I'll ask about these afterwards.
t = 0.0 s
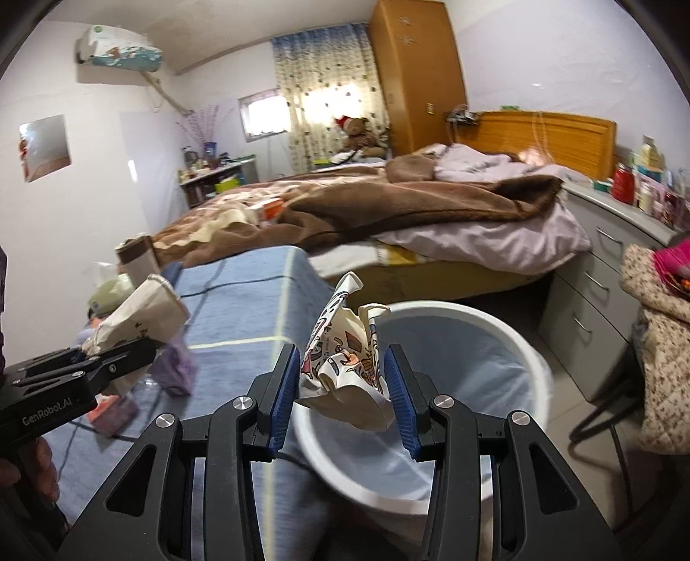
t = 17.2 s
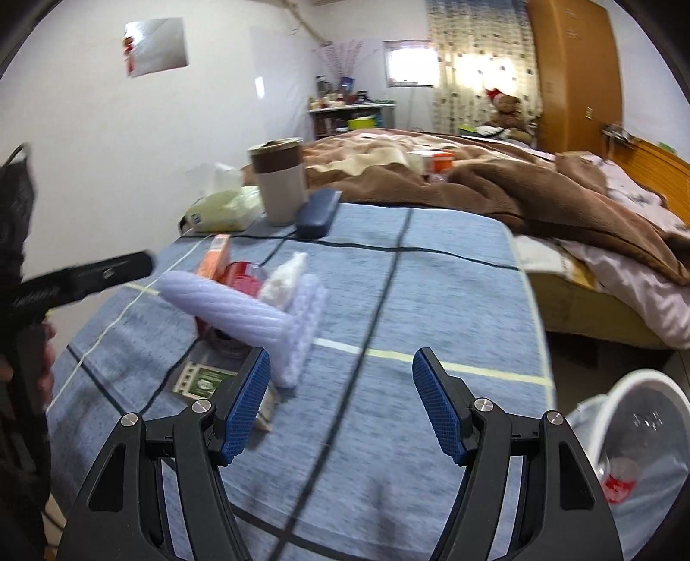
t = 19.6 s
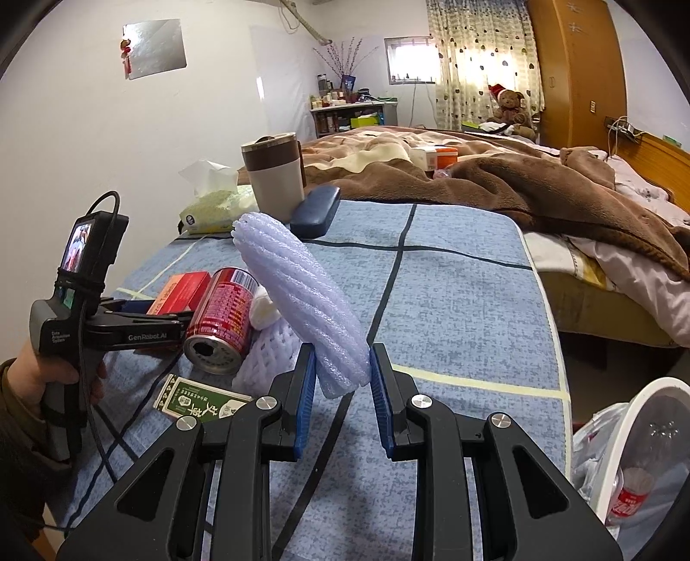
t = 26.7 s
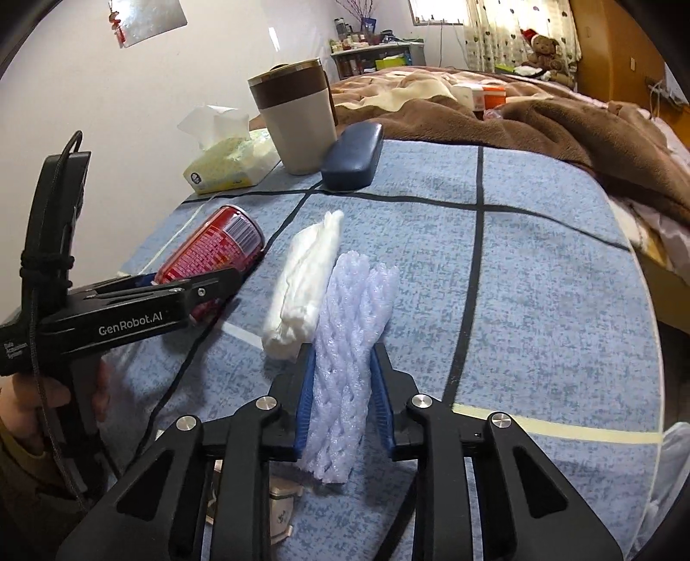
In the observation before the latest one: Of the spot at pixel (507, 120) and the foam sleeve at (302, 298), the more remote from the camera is the spot at pixel (507, 120).
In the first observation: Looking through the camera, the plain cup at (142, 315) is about 14 cm away.
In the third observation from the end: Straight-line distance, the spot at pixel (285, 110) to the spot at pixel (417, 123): 127 cm.
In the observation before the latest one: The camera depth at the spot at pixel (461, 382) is 16 cm.
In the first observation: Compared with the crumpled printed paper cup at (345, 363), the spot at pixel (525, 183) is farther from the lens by 53 cm.
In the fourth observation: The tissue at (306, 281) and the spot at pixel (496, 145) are 44 cm apart.
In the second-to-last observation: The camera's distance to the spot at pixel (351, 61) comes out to 194 cm.
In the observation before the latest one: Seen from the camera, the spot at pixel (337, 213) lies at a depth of 40 cm.
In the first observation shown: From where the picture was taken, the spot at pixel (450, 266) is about 68 cm away.
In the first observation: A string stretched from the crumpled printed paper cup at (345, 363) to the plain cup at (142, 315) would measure 13 cm.
